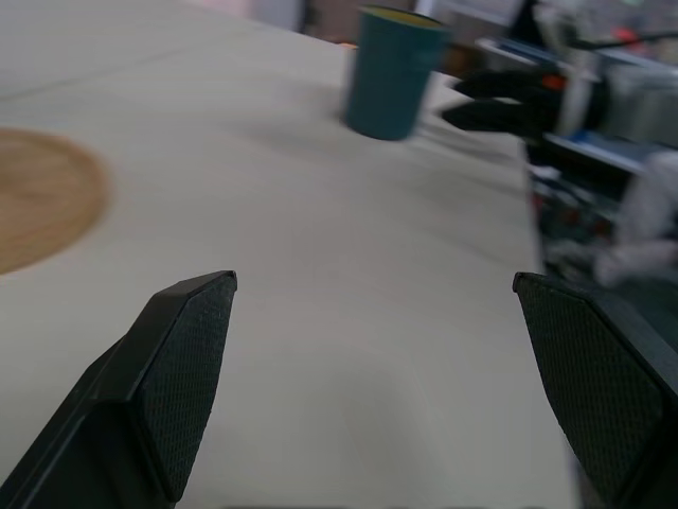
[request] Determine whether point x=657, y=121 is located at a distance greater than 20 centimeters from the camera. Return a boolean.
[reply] True
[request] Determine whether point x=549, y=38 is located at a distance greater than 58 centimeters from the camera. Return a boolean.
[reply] False
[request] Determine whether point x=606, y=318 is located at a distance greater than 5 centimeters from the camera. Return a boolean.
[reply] True
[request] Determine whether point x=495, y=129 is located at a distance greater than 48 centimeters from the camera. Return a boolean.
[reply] False
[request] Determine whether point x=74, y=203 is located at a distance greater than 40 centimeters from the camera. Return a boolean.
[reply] False
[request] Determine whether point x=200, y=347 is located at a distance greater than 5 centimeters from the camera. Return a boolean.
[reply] True
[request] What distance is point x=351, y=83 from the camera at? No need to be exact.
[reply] Roughly 35 centimeters
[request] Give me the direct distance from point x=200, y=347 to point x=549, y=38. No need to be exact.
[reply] Roughly 37 centimeters
